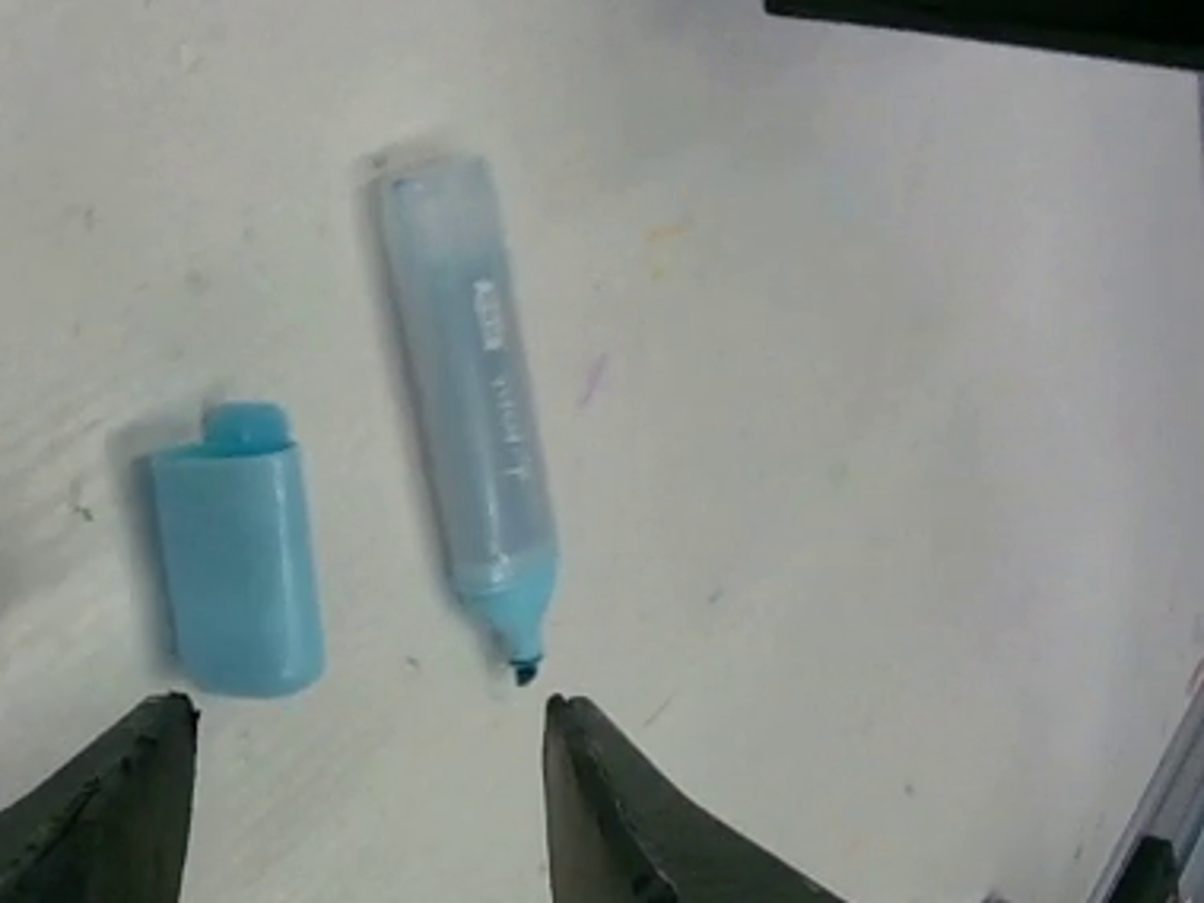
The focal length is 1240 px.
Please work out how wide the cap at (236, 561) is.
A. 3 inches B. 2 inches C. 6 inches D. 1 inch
D. 1 inch

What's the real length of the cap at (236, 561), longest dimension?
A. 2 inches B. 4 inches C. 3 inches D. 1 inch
A. 2 inches

